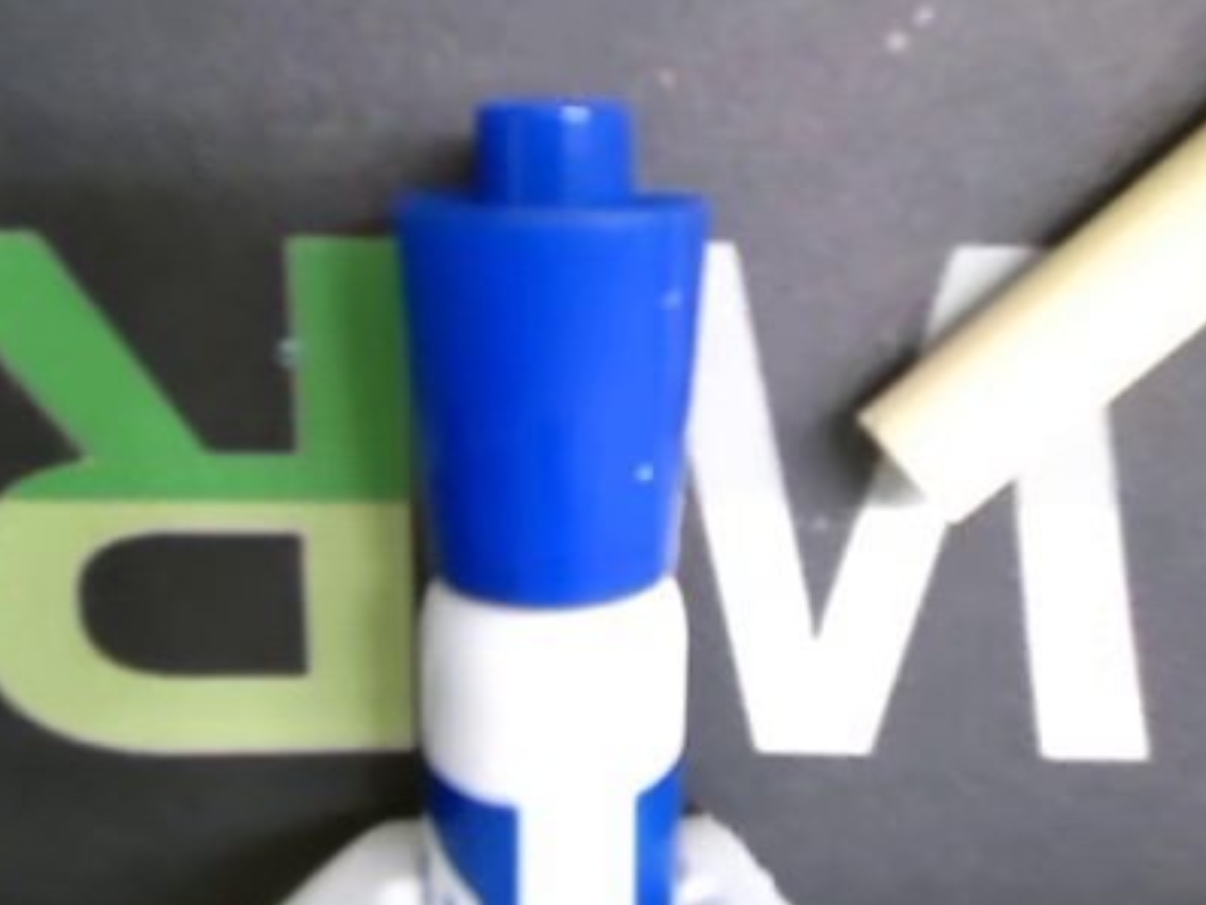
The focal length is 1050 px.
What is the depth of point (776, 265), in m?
0.072
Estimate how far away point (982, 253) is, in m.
0.072
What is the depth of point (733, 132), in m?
0.070
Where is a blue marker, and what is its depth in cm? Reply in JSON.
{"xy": [548, 280], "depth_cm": 5.3}
